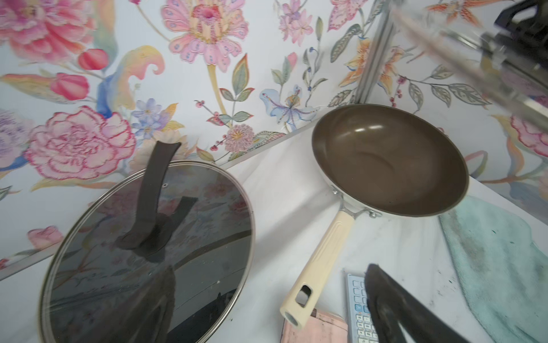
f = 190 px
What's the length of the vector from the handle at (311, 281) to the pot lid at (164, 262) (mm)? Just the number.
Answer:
223
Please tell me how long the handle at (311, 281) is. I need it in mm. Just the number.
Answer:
170
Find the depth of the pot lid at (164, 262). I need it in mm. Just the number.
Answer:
296
